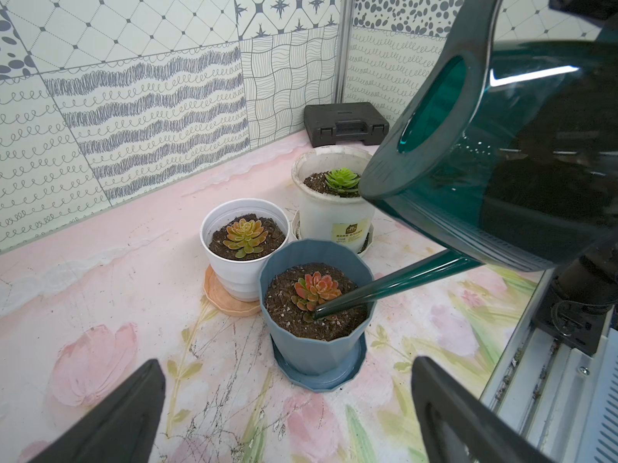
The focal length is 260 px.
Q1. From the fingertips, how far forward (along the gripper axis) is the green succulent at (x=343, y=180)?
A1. Close to 37.5 cm.

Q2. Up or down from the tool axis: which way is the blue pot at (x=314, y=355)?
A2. Move down.

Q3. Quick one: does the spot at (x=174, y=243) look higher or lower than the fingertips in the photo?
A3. In the photo, the spot at (x=174, y=243) appears higher than the fingertips.

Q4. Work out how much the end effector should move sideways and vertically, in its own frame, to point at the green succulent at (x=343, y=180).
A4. Shift 9.6 cm right and 5.1 cm down.

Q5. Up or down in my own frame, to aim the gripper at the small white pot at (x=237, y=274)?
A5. Move the gripper down.

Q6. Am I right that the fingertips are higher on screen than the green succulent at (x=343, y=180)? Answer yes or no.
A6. No.

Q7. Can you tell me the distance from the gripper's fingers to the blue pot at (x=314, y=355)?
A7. 20.1 cm in a straight line.

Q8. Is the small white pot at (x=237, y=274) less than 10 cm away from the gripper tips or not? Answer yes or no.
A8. No.

